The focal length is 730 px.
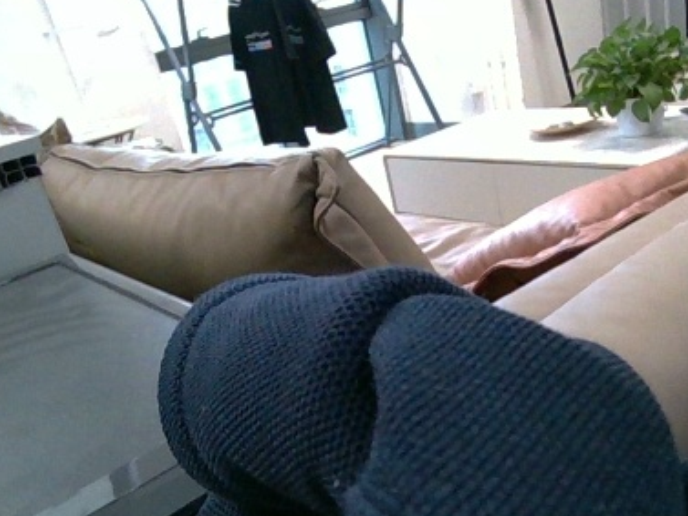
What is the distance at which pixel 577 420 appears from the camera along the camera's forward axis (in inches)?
2.57

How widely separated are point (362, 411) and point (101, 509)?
0.811 ft

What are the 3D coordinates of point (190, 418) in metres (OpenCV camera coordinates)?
(-0.019, 0.019, 0.088)

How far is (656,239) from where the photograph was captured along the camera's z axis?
0.753 meters

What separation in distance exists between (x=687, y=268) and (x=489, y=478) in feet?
2.183

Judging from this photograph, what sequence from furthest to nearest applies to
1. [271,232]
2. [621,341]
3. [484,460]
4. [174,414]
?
1. [271,232]
2. [621,341]
3. [174,414]
4. [484,460]

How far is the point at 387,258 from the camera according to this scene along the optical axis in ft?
2.460

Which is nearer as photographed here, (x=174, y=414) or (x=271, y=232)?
(x=174, y=414)

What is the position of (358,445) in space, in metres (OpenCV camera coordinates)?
(0.001, 0.018, 0.068)

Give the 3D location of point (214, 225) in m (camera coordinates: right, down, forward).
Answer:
(-0.135, -0.033, 0.782)

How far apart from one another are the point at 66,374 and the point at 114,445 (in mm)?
119

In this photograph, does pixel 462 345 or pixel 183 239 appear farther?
pixel 183 239

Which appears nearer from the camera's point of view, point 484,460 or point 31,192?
point 484,460

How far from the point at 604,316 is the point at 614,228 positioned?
12.88 inches

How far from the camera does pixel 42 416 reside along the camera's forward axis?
0.386 m

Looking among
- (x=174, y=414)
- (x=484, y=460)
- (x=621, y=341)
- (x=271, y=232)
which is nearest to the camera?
(x=484, y=460)

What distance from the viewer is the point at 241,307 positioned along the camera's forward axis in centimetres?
8.8

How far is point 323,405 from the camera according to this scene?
0.230 ft

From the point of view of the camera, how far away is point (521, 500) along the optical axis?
62mm

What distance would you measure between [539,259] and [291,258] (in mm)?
399

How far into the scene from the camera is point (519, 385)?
6.6 cm

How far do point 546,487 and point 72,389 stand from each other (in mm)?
393

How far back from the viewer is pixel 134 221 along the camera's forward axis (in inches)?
36.05
